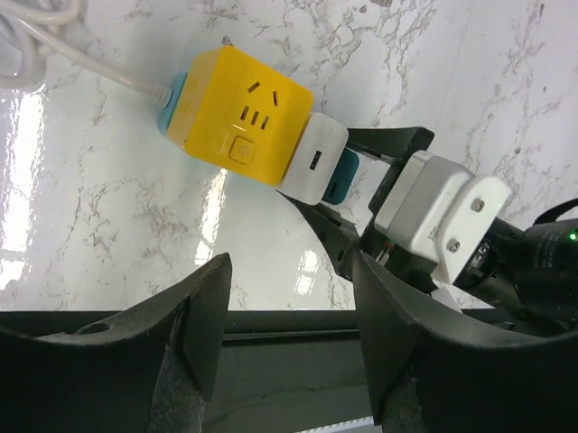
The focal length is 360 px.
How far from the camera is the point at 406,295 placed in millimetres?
97

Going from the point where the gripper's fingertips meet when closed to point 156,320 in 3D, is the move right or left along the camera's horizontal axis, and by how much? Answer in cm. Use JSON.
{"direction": "left", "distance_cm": 2.9}

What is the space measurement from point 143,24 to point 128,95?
0.05 meters

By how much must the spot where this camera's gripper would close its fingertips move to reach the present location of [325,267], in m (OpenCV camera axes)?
(0.034, 0.032, 0.212)

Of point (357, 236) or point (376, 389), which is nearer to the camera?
point (376, 389)

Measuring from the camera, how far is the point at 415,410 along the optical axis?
0.07m

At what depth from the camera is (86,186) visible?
9.51 inches

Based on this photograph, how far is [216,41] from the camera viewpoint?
255mm

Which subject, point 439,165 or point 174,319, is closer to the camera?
point 174,319

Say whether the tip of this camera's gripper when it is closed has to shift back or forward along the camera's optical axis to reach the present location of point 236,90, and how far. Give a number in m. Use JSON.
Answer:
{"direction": "forward", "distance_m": 0.030}

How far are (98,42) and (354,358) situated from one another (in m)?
0.39

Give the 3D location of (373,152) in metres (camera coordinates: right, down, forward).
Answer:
(0.052, -0.043, 0.233)

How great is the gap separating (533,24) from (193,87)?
42.6 centimetres

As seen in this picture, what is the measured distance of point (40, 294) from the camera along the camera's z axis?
247 millimetres

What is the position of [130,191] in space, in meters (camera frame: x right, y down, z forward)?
(-0.119, -0.019, 0.256)

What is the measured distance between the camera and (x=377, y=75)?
0.33 metres

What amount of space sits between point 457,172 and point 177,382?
123 mm

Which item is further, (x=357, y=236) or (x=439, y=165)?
(x=357, y=236)

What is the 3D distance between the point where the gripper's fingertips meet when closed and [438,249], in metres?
0.06

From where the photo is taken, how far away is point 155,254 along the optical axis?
0.909 ft

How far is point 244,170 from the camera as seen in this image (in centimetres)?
19.6

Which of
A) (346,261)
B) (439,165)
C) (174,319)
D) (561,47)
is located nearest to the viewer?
(174,319)

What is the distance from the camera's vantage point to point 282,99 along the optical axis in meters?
0.19

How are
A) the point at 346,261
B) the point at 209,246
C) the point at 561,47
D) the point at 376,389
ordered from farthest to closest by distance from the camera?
the point at 561,47 > the point at 209,246 > the point at 346,261 > the point at 376,389

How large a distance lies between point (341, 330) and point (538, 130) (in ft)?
1.23

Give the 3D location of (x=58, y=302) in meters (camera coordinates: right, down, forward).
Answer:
(-0.170, 0.061, 0.253)
